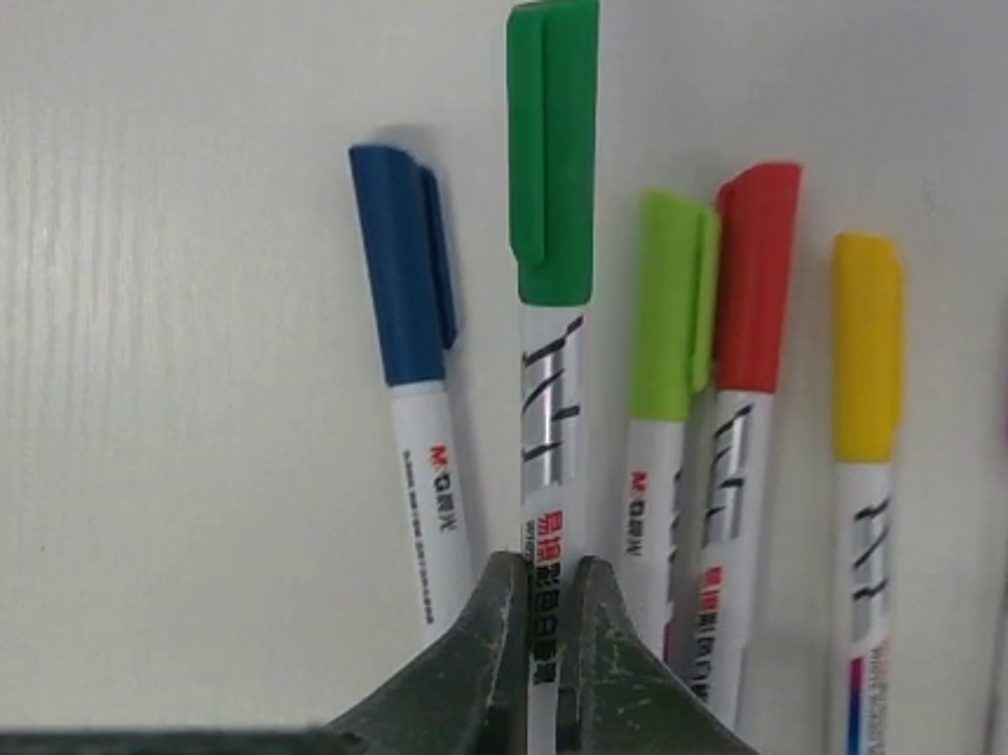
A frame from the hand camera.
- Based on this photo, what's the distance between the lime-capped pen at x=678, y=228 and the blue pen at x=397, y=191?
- 49 millimetres
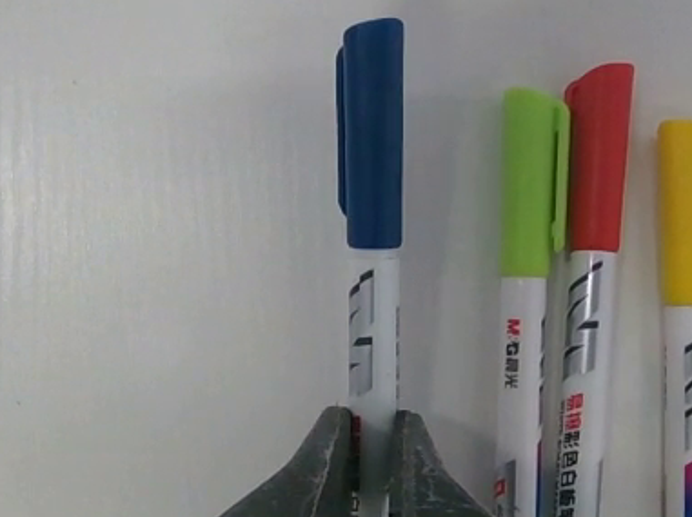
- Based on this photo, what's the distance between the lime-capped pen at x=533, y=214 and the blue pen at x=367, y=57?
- 52 millimetres
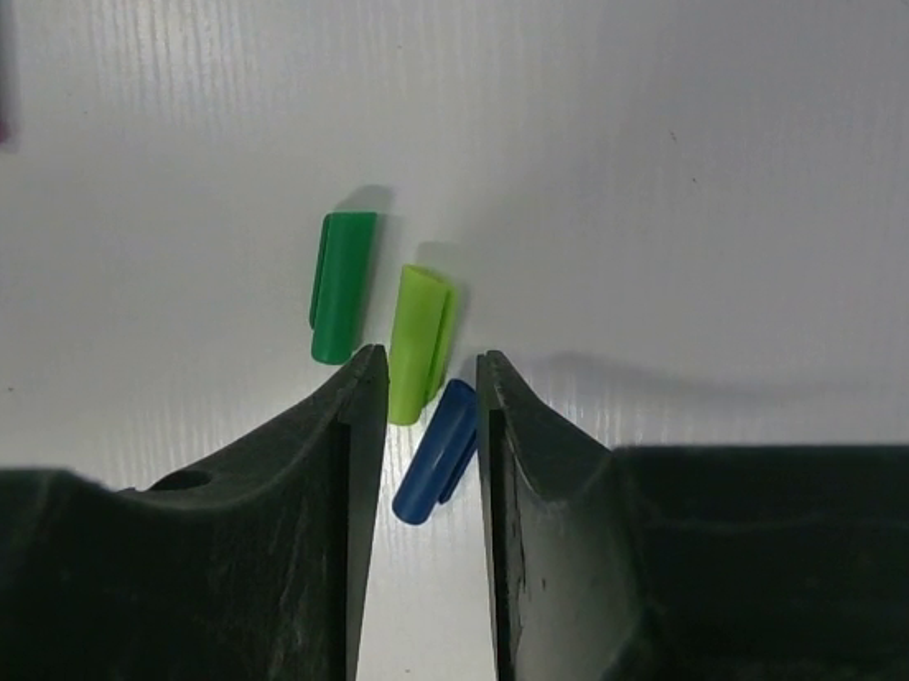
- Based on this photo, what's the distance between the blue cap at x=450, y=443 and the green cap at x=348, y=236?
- 60 millimetres
